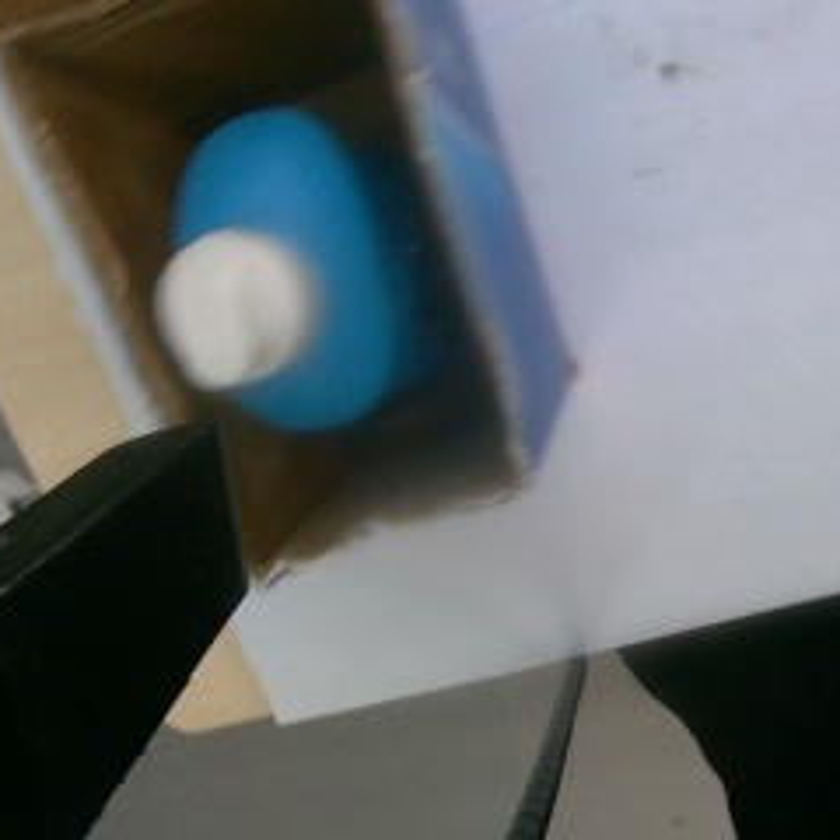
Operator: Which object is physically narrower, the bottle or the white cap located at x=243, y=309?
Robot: The white cap
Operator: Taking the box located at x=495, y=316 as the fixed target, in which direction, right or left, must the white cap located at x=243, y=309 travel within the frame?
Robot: Right
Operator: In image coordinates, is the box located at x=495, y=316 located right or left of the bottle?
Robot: Right
